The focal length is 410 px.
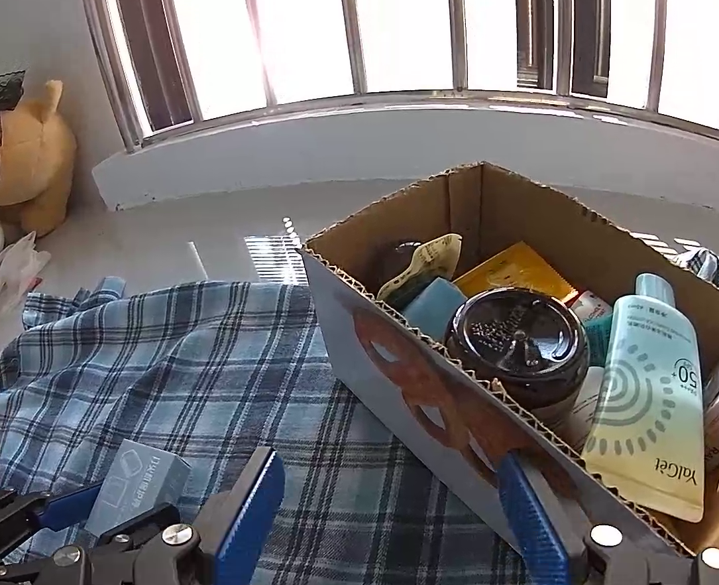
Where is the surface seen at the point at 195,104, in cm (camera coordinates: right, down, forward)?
(-23.3, -27.3, 50.5)

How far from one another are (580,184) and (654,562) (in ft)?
1.449

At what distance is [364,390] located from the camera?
0.211 metres

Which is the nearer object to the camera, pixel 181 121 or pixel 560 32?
pixel 560 32

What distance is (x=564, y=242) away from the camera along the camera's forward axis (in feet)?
0.675

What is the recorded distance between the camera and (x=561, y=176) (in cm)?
41.1

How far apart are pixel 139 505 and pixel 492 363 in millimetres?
194

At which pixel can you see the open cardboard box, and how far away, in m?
[528, 197], 0.218 m

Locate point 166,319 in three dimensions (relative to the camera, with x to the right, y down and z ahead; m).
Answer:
(-0.161, 0.018, 0.312)

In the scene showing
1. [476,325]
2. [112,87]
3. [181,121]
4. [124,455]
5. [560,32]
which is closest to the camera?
[476,325]

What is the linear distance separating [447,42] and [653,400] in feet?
1.426

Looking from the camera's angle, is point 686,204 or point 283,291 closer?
point 283,291

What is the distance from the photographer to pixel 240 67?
46.7 cm

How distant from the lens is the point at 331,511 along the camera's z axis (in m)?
0.182

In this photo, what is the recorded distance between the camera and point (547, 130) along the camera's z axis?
0.386 metres

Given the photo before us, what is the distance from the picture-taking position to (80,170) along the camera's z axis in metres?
0.619

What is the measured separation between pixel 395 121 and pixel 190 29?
12.52 inches

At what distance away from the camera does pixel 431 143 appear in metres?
0.433

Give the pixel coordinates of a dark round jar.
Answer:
[515,336]
